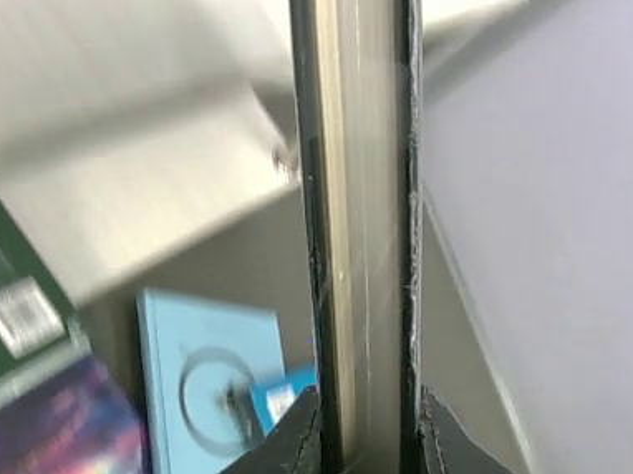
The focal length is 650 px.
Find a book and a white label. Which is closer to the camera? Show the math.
Book: pixel (63, 448), depth ≈ 46.5 cm
White label: pixel (19, 312), depth ≈ 38.6 cm
Comparison: 38.6 < 46.5
Answer: white label
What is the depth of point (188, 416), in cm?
52.9
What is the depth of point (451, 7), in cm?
38.5
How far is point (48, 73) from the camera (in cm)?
18.6
